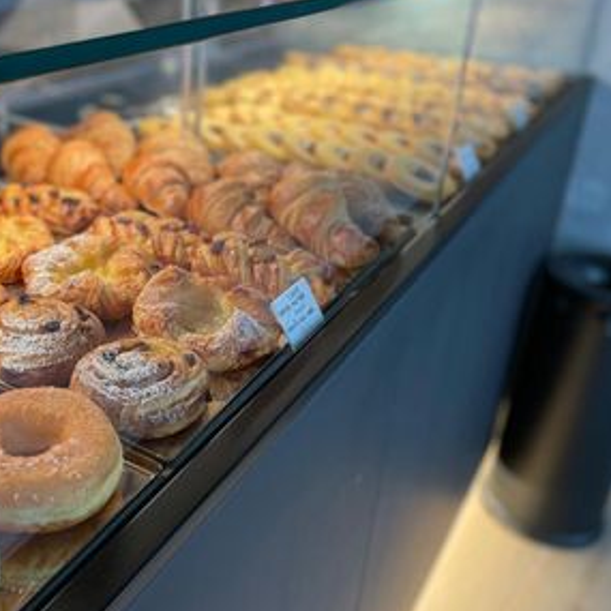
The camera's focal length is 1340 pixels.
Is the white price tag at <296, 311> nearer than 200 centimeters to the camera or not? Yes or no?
Yes
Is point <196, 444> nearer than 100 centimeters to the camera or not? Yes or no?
Yes
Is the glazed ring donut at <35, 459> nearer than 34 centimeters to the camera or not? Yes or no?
No
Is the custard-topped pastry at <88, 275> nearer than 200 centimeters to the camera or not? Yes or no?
Yes
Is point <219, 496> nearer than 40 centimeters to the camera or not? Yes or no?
No
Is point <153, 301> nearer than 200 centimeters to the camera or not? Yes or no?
Yes
